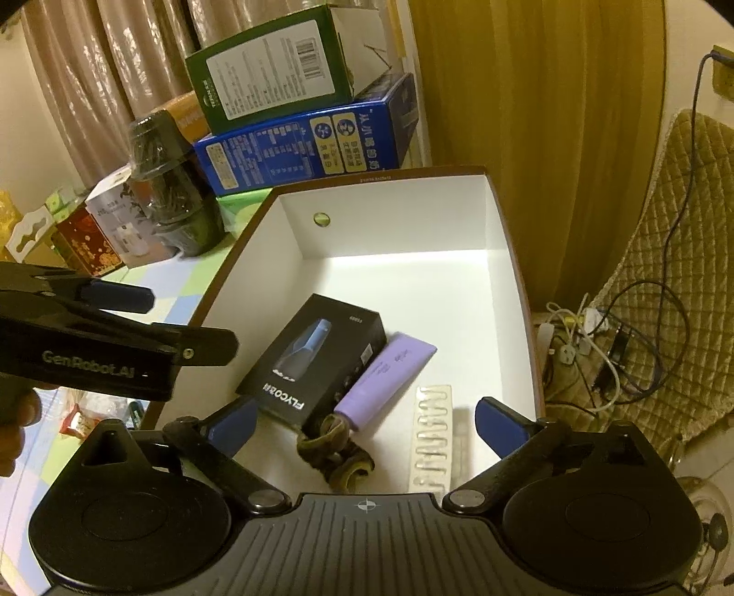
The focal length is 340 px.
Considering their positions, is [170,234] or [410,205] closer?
[410,205]

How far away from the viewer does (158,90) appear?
3.512ft

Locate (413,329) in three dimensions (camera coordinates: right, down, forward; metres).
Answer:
(0.049, 0.012, 0.345)

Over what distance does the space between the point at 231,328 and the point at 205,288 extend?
22.2 cm

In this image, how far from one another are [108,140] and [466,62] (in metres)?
1.820

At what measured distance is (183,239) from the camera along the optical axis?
50.2cm

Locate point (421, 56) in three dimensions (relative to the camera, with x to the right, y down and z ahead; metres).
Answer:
(0.089, -0.416, 0.425)

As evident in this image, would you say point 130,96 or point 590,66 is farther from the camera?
point 130,96

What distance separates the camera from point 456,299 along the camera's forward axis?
0.360 m

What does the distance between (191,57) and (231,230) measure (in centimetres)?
27.7

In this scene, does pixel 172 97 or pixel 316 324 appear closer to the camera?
pixel 316 324

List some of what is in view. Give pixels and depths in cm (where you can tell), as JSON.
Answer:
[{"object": "clear blister strip", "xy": [431, 440]}, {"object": "dark scrunchie", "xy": [337, 452], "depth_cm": 23.8}, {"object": "purple tube", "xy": [388, 378], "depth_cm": 29.1}, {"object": "black FLYCO shaver carton", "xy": [317, 355], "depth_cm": 29.1}]

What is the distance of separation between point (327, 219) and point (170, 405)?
277 millimetres

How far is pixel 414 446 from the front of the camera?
224 millimetres

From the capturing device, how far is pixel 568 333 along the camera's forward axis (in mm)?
634

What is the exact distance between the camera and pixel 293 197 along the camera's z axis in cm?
38.2

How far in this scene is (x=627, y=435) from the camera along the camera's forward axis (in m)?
0.068

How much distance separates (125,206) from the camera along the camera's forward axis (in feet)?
1.537
